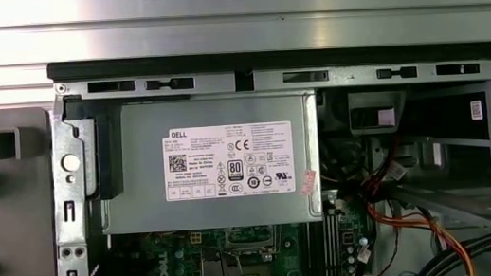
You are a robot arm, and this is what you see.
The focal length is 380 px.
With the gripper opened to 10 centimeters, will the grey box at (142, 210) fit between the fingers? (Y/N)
Y.
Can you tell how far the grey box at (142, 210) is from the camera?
22.0 centimeters.
